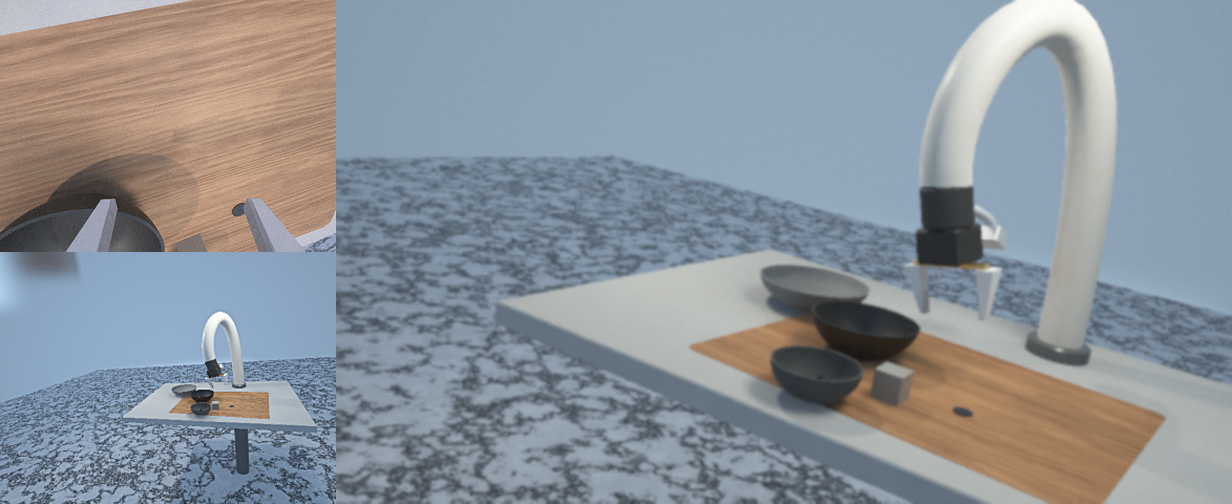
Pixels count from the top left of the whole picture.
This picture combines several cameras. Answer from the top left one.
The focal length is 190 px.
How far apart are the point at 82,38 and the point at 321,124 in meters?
0.246

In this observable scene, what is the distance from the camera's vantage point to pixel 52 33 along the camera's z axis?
11.9 cm

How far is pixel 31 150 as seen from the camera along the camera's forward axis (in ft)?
0.490

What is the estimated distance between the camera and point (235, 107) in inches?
6.93

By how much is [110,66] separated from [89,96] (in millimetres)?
27

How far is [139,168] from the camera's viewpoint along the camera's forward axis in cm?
18.1

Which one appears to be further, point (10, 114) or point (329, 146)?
point (329, 146)

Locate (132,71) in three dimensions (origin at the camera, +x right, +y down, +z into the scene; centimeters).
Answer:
(-2.6, -3.9, 14.0)

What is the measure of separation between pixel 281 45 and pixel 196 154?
0.390ft

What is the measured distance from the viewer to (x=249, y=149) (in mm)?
204

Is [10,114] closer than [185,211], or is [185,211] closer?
[10,114]

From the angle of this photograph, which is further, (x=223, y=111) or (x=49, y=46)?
(x=223, y=111)

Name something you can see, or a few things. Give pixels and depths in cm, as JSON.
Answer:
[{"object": "bowl", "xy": [70, 224], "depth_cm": 18.7}, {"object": "coin", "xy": [238, 210], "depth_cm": 24.5}]

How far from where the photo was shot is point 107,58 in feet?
0.435

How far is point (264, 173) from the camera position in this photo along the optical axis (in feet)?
0.749

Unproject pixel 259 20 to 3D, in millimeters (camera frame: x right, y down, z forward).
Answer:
(69, -79, 146)

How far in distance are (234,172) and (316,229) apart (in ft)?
0.796

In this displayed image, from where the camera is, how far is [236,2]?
13.6 centimetres
